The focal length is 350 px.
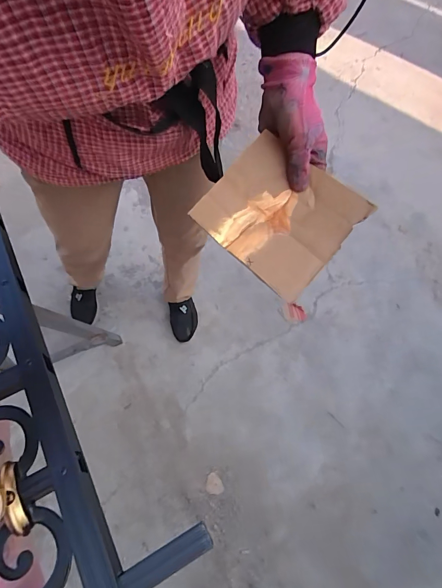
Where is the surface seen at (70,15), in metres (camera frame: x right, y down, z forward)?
(-0.097, -0.180, 0.229)

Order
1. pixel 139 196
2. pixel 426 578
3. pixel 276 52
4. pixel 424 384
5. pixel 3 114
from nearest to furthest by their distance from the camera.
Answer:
pixel 3 114
pixel 276 52
pixel 426 578
pixel 424 384
pixel 139 196

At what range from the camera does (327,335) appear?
1126mm

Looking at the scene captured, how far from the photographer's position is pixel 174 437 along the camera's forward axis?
3.301ft

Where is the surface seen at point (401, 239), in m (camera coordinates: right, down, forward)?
(0.654, -0.199, 1.283)

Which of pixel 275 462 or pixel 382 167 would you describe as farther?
pixel 382 167

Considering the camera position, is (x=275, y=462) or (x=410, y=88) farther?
(x=410, y=88)

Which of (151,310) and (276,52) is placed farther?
(151,310)

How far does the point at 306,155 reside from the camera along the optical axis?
381 millimetres

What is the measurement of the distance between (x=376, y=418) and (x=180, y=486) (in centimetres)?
57.8

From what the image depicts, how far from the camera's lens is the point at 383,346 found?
3.613 ft

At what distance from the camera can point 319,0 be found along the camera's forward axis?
335 millimetres

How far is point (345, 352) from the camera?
1097 millimetres

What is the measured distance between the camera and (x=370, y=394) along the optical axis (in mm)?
1034

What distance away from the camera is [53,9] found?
0.729ft

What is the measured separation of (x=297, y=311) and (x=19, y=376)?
0.87m

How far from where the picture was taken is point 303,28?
352 millimetres

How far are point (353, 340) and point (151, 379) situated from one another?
2.100ft

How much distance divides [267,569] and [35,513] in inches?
28.31

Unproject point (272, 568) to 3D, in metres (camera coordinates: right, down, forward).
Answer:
(0.127, 0.674, 0.869)

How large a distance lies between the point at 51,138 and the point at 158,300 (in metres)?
0.78

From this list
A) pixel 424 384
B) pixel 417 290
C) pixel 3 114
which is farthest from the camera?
pixel 417 290

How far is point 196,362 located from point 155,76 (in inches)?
35.21
